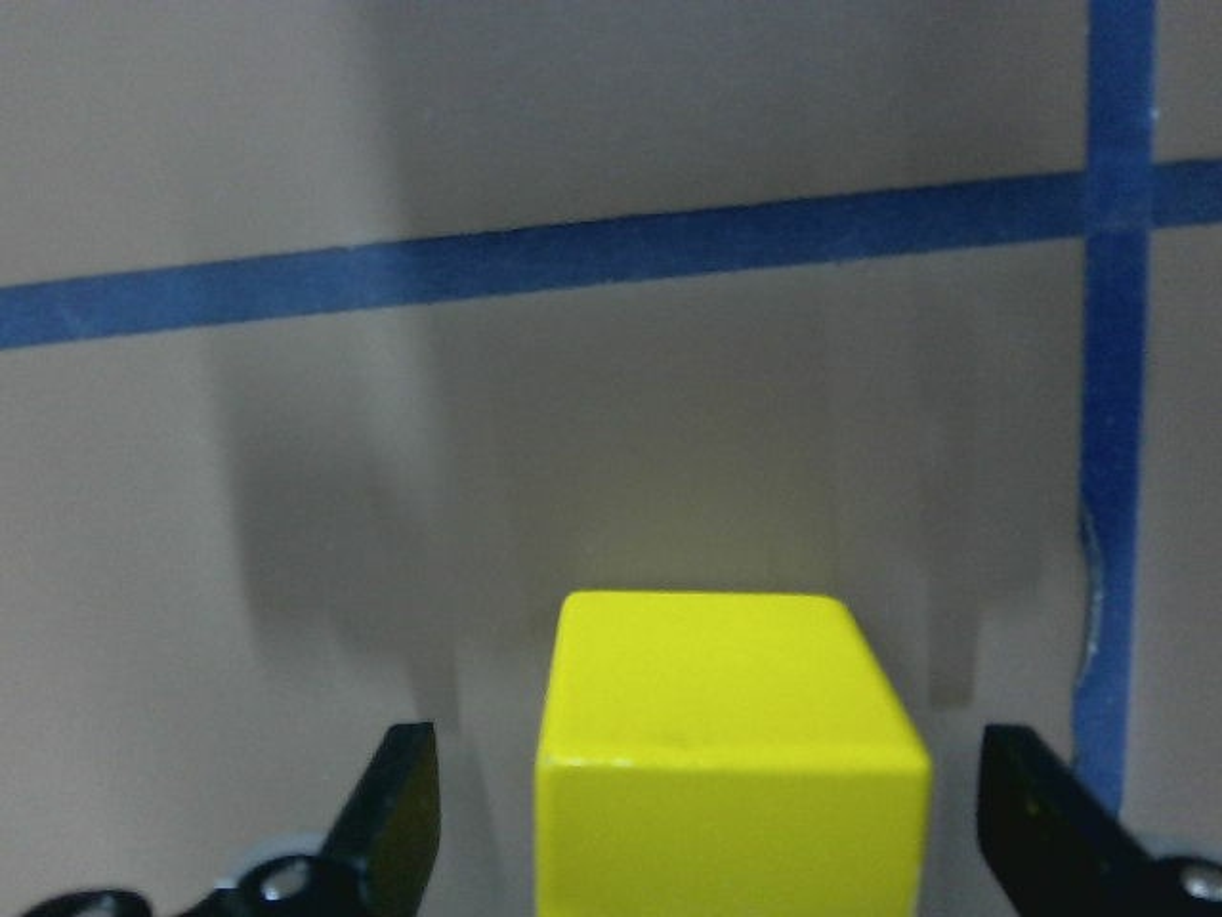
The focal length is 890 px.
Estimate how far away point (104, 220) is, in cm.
15.2
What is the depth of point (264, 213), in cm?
15.2
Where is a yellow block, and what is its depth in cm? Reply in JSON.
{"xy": [732, 765], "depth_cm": 12.1}
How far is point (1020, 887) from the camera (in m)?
0.123
